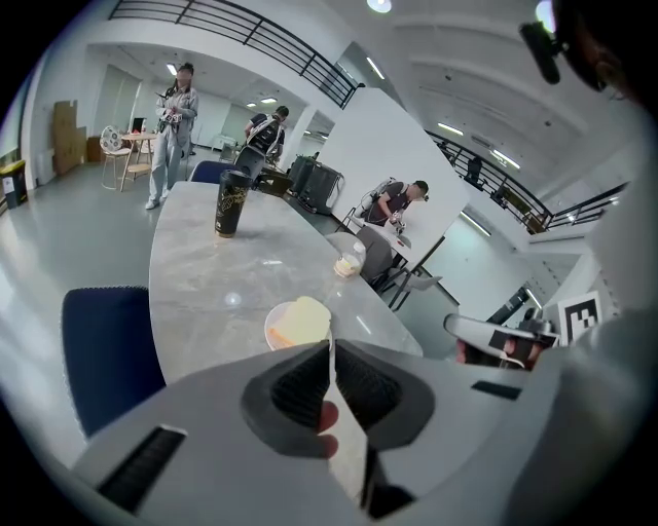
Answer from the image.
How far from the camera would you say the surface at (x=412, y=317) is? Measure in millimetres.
The surface at (x=412, y=317) sits about 2283 mm away.
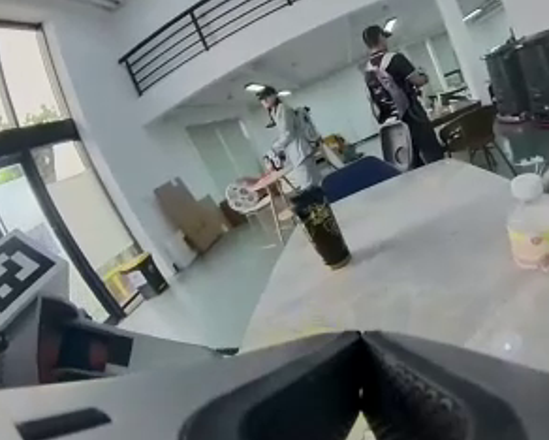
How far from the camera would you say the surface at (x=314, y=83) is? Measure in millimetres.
The surface at (x=314, y=83) sits about 6251 mm away.
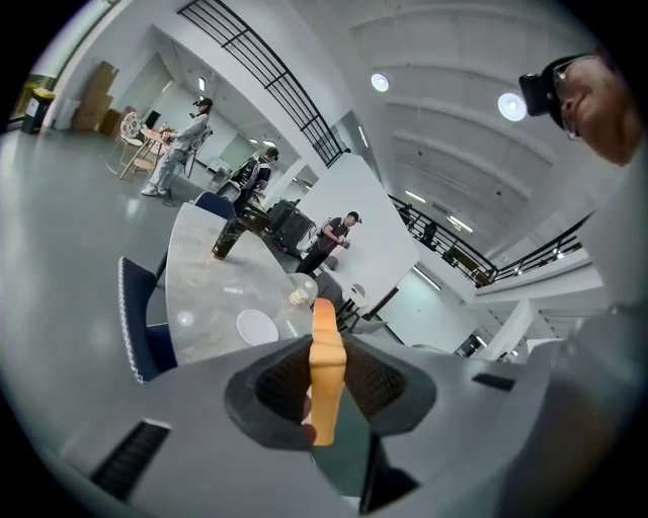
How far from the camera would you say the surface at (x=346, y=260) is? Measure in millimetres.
The surface at (x=346, y=260) sits about 3369 mm away.
